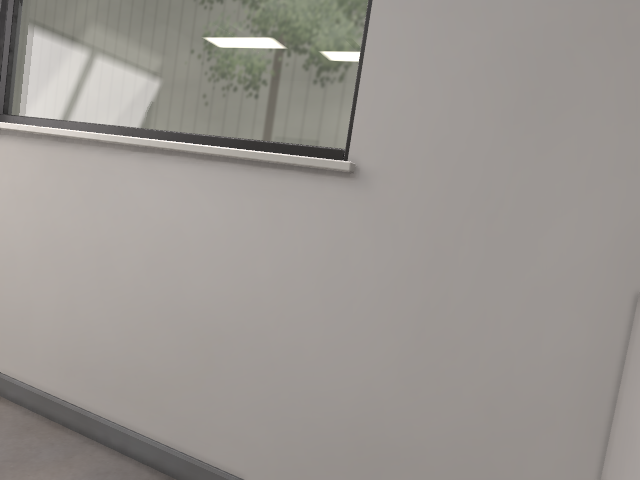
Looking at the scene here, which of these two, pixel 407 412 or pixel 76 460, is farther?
pixel 76 460

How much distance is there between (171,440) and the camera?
181.9 cm

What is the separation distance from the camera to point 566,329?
1273 millimetres

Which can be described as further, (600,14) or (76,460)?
(76,460)

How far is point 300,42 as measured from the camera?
139.38 inches

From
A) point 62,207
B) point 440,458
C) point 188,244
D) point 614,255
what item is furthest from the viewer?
point 62,207

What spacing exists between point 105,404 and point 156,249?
0.685 m

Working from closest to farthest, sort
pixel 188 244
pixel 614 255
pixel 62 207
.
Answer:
pixel 614 255
pixel 188 244
pixel 62 207

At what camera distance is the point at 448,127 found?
54.82 inches

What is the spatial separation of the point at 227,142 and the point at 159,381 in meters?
0.941

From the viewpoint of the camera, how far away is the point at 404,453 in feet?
4.771

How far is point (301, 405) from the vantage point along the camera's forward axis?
1.594 metres

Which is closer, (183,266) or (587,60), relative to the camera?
(587,60)

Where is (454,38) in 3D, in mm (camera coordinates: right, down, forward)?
(384, -576, 1383)

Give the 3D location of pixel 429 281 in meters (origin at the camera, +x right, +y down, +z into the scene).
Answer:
(0.321, 0.122, 1.419)

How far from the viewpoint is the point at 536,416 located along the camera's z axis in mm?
1305

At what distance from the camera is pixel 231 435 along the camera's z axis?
170.9cm

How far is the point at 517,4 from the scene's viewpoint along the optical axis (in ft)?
4.313

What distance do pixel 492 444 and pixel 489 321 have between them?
343 millimetres

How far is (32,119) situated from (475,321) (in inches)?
83.97

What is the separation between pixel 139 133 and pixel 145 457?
1.278 meters

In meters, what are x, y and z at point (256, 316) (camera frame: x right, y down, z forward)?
(-0.218, 0.263, 1.662)

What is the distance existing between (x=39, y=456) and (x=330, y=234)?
1.384m
